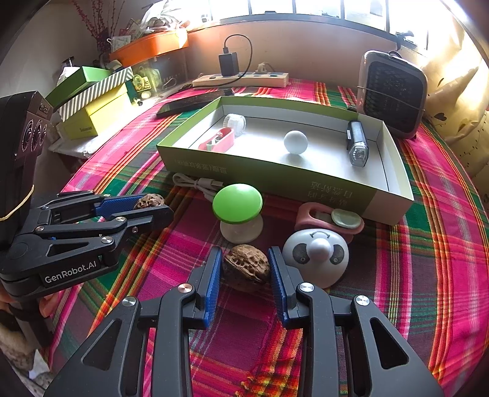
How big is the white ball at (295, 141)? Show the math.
Physical size ~ 2.7 cm
Edges: (291, 130), (300, 154)
Size in pixels = sqrt((300 - 291)**2 + (154 - 130)**2) = 26 px
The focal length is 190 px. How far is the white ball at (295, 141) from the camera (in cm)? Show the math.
Depth = focal length * physical size / size in pixels = 190 * 2.7 / 26 = 19.7 cm
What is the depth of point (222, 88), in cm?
41.4
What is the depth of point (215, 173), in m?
0.168
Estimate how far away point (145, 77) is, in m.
0.440
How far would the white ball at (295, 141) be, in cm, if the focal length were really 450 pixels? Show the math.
Depth = focal length * physical size / size in pixels = 450 * 2.7 / 26 = 46.7 cm
